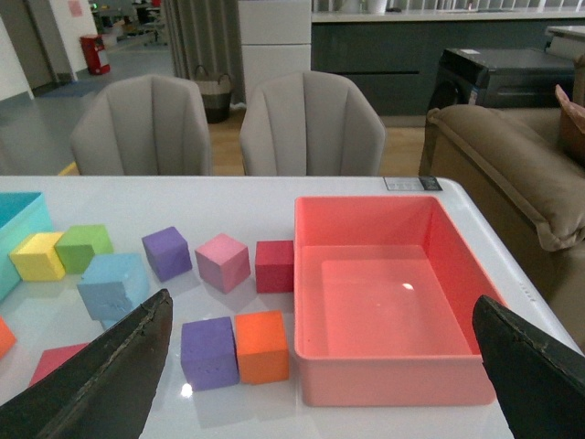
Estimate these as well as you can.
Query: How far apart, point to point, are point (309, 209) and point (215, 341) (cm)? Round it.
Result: 29
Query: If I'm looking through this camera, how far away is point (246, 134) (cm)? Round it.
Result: 113
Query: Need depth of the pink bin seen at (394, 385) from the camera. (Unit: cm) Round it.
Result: 39
